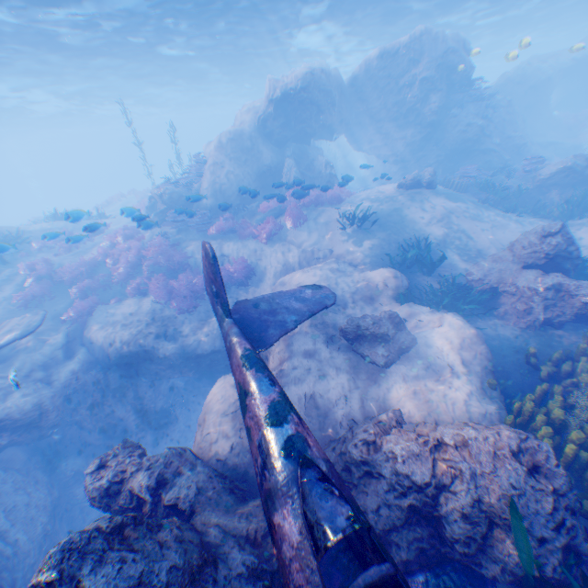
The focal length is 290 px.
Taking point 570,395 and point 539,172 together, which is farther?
point 539,172

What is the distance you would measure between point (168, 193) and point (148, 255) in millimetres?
4625

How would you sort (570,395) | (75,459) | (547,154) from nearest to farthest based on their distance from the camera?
(570,395) → (75,459) → (547,154)

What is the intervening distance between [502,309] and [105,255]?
17.7 metres

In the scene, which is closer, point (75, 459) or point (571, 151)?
point (75, 459)

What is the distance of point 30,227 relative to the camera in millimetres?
19047

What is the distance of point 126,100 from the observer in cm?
3847

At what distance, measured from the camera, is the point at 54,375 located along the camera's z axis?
10.4 m

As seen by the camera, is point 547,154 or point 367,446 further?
point 547,154

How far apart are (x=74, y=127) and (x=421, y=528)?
73.7 meters

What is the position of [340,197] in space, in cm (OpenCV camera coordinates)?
(247, -512, 1566)

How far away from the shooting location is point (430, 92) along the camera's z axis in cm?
1808

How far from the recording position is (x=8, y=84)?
25.3m

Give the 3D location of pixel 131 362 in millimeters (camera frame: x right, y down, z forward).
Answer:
(-6248, 2637, 11328)

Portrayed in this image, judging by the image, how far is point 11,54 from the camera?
763 inches

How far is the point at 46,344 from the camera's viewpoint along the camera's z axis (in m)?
11.3

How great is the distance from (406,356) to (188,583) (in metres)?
5.52

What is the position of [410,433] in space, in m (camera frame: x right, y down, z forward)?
(1.74, 2.09, 4.41)

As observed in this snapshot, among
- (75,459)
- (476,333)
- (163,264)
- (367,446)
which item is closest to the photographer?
(367,446)

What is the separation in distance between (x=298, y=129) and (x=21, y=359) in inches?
703

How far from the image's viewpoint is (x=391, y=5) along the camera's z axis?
828 inches

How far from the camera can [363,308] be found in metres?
9.21

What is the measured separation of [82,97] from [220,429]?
144ft
